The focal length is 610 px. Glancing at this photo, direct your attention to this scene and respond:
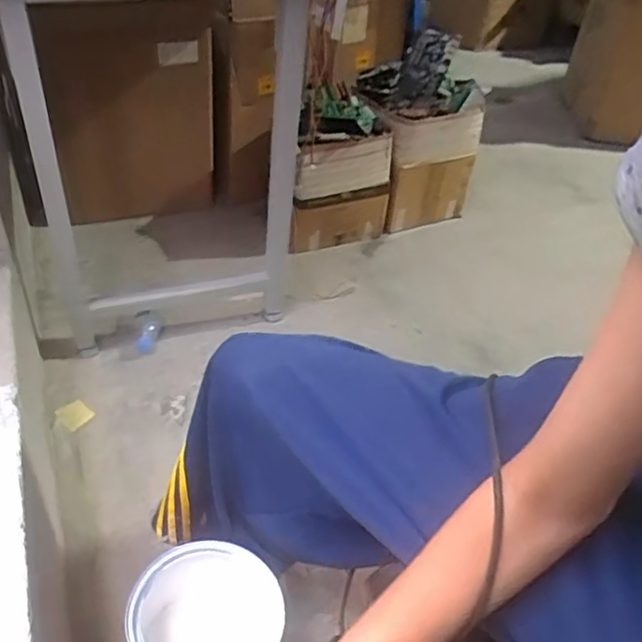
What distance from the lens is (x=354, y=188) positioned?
1612 millimetres

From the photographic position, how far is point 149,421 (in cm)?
117.5

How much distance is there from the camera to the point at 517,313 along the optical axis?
5.003ft

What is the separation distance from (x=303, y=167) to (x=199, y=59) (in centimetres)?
43.3

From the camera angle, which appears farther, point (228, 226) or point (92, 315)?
point (228, 226)

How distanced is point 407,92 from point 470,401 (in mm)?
1306

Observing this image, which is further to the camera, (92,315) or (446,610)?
(92,315)

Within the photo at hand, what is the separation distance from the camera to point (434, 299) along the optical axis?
1.501m

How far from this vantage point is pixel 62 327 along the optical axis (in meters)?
1.371

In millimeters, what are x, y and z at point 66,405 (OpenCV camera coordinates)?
(-516, 172, 1187)

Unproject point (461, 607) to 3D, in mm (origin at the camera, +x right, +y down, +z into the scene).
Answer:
(88, 182, 390)

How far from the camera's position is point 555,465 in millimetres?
357

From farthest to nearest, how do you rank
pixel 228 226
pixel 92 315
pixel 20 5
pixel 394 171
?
pixel 228 226, pixel 394 171, pixel 92 315, pixel 20 5

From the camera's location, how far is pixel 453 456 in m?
0.471

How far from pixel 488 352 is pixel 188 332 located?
0.696m

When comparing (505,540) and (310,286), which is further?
(310,286)

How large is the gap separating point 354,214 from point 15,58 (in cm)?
89.6

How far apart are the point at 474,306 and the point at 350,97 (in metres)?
0.618

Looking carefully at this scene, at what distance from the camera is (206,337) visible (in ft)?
4.536

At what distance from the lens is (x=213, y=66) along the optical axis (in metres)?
1.528

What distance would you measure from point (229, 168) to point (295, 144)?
459mm

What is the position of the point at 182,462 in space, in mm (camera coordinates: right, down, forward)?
(-175, 178, 747)

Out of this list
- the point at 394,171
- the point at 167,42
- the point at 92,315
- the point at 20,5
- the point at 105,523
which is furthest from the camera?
the point at 394,171
